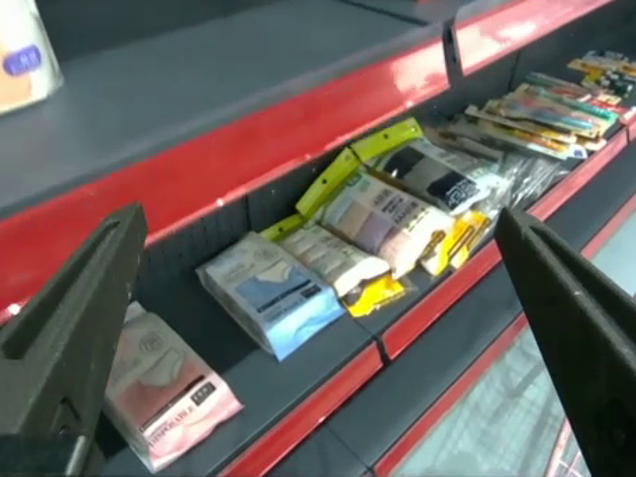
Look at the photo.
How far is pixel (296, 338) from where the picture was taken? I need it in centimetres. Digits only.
62.2
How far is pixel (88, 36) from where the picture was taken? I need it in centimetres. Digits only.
36.3
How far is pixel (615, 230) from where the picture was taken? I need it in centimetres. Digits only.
150.8
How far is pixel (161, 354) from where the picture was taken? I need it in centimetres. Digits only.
57.9
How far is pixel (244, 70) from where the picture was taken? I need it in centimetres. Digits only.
29.8
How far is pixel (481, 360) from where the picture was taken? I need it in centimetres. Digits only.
108.4
